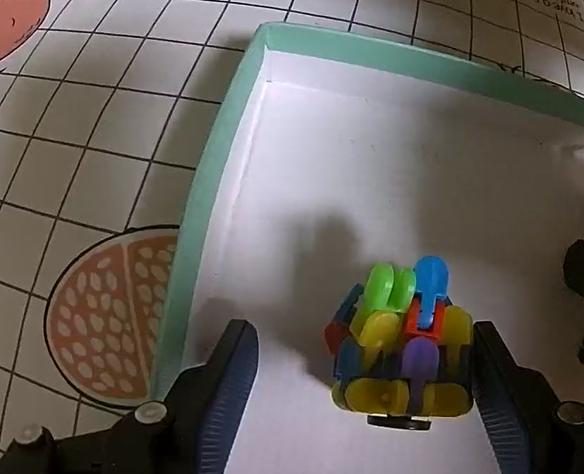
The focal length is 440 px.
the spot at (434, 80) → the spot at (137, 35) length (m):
0.132
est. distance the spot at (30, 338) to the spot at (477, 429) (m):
0.156
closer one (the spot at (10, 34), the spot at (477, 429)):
spot at (477, 429)
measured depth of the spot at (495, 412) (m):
0.083
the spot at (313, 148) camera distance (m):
0.155
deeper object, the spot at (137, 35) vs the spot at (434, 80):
spot at (137, 35)
